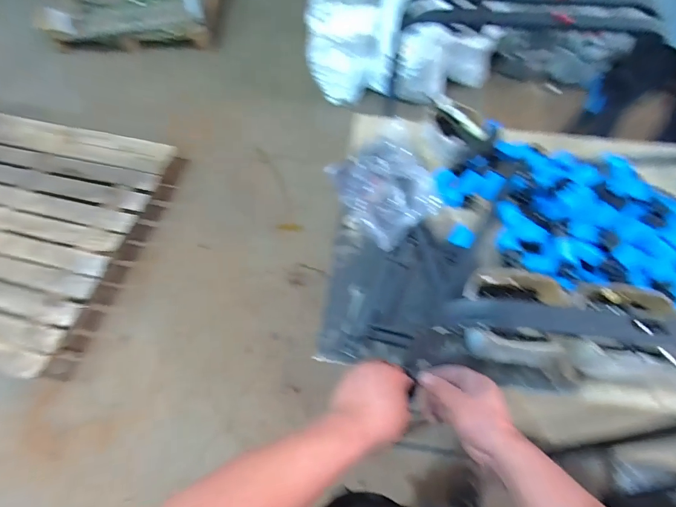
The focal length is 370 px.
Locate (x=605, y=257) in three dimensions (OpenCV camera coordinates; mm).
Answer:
(517, 8, 722)

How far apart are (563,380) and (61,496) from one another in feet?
5.317

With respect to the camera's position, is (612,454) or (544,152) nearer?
(544,152)

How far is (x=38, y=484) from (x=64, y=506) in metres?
0.119

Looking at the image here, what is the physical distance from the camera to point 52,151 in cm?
193.6

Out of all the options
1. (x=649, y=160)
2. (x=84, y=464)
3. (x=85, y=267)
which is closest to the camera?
(x=649, y=160)

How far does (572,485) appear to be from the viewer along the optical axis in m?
0.389

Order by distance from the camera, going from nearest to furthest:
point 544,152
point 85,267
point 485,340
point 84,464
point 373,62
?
point 485,340 < point 544,152 < point 84,464 < point 85,267 < point 373,62

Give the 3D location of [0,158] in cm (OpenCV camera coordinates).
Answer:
(-170.5, -48.2, 189.1)

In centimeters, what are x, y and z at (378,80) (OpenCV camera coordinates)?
(25.7, -110.5, 238.5)

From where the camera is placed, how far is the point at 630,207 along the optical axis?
0.767m

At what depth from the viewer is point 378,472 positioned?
1244mm

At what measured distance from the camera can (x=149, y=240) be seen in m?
1.679

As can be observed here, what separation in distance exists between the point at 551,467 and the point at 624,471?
3.715 ft

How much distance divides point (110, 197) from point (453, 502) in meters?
1.841

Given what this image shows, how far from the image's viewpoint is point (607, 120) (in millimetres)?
1873

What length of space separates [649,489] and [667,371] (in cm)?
87.2

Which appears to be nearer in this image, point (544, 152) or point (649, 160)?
point (544, 152)

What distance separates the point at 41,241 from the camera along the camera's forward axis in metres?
1.617

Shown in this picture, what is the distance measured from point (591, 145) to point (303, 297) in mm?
1097

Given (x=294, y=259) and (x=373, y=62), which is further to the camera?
(x=373, y=62)

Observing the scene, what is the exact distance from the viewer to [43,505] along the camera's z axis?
127.9 cm

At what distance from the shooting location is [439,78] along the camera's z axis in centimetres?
245.2
